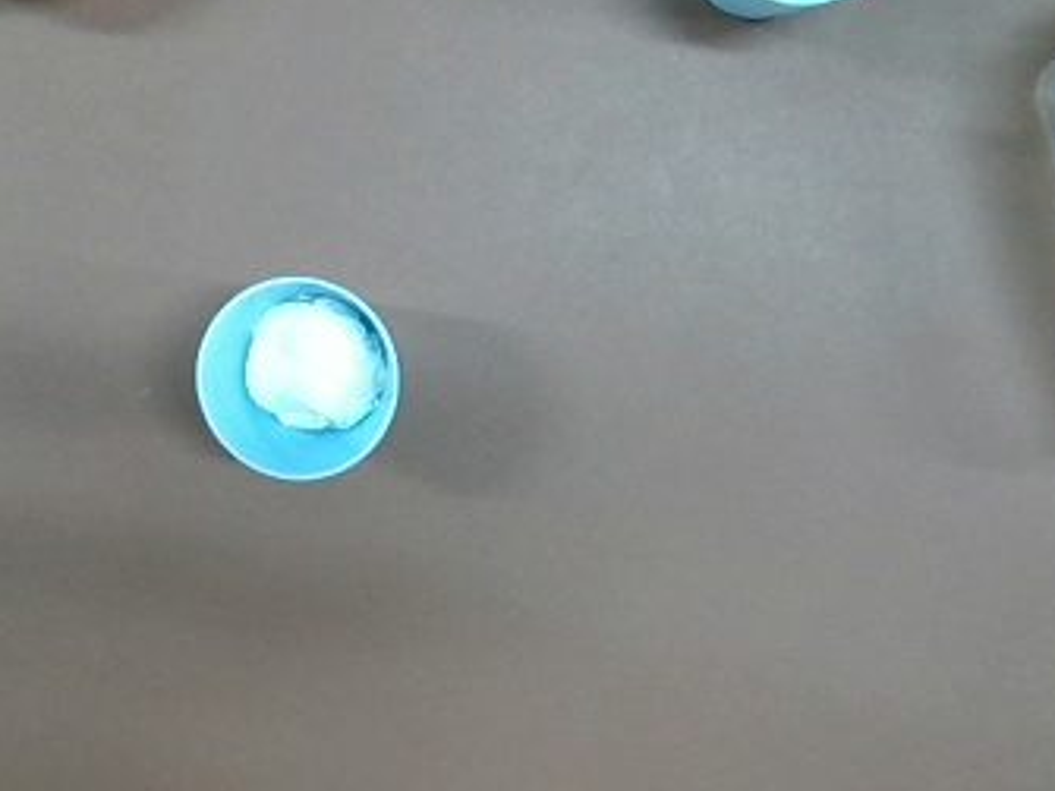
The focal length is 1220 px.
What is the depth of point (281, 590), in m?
0.563
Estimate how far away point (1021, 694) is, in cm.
56.4
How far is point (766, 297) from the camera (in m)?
0.532
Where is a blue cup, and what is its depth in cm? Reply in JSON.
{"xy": [297, 455], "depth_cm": 51.2}
